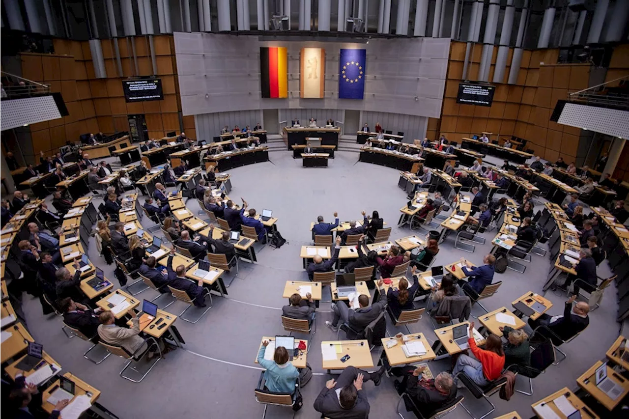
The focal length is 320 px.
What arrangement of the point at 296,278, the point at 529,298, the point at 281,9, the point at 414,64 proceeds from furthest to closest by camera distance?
the point at 414,64 → the point at 281,9 → the point at 296,278 → the point at 529,298

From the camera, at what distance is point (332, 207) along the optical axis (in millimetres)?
12961

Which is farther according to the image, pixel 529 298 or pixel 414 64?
pixel 414 64

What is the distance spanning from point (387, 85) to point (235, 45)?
33.5 feet

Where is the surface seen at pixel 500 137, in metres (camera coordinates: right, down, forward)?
(12.44, -4.81, 21.48)

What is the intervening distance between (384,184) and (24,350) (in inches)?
542

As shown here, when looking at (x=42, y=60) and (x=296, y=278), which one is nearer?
(x=296, y=278)

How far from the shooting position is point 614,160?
14.2 meters

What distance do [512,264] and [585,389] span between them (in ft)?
17.2

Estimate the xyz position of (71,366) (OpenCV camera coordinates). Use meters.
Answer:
(-4.60, 2.97, 6.07)

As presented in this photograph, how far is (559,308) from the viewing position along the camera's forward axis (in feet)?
25.6

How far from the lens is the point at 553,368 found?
622cm

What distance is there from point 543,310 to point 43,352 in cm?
931

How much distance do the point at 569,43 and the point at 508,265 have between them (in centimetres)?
1473

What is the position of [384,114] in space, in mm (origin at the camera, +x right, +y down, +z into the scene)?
(4989, -6805, 22984)

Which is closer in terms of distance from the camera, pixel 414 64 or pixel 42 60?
pixel 42 60

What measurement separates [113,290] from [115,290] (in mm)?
922

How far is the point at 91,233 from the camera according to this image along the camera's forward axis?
34.3 ft

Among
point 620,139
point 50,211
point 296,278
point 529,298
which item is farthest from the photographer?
point 620,139

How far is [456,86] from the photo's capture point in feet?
66.4

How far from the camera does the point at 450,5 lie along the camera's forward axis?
1897cm

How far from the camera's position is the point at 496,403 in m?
5.48

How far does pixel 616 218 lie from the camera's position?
11.2 m
